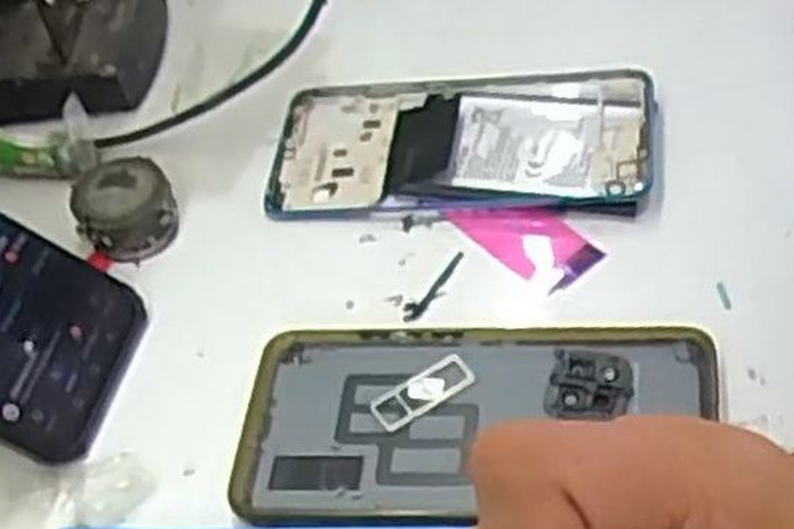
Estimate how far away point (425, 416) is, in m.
0.382
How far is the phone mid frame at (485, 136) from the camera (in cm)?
47.0
